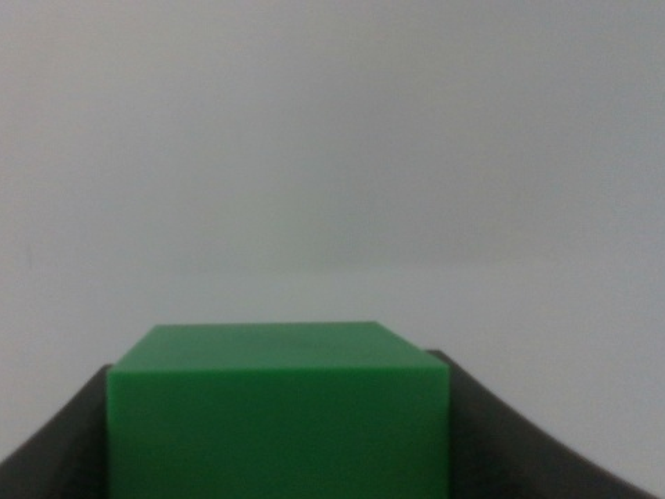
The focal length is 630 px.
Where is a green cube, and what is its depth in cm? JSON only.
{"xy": [283, 410], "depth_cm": 9.9}
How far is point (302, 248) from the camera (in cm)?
20.1
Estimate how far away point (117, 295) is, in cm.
20.0
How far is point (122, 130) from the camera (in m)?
0.198
